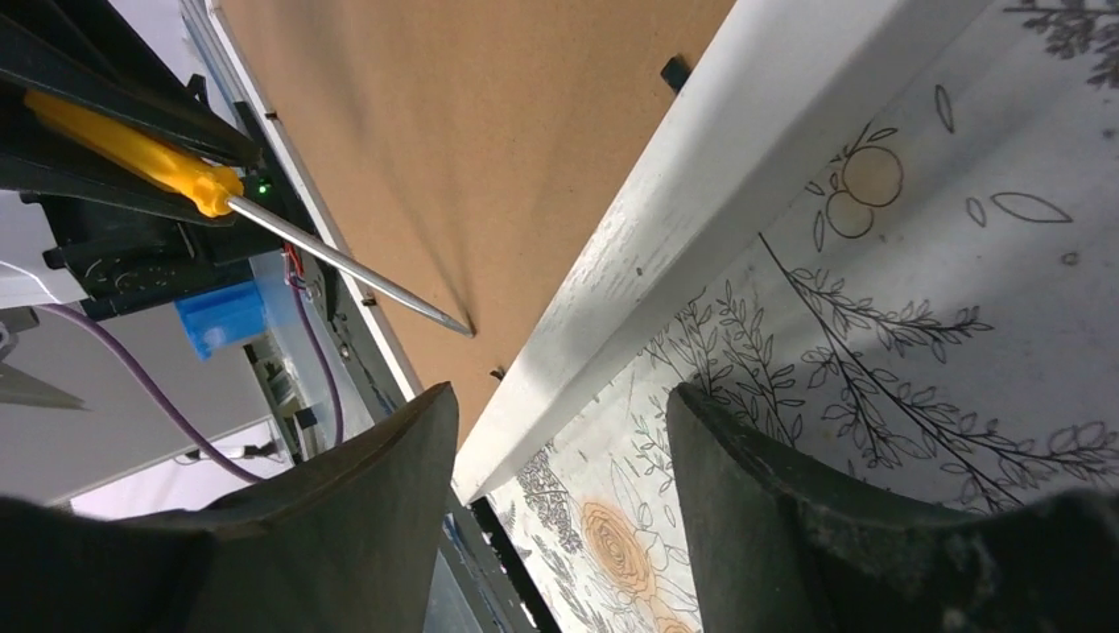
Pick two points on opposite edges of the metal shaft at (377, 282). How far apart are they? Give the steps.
Real span: about 9.1 cm
Edges: (229, 198), (471, 336)
Apparent span = sqrt((471 - 229)^2 + (336 - 198)^2) = 279 px
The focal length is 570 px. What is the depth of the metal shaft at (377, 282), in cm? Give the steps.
Depth = focal length * real span / apparent span = 570 * 9.1 / 279 = 18.6 cm
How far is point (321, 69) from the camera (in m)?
0.231
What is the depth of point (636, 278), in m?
0.112
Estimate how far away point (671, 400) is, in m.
0.139
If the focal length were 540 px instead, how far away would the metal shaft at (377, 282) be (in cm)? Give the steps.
Depth = focal length * real span / apparent span = 540 * 9.1 / 279 = 17.6 cm
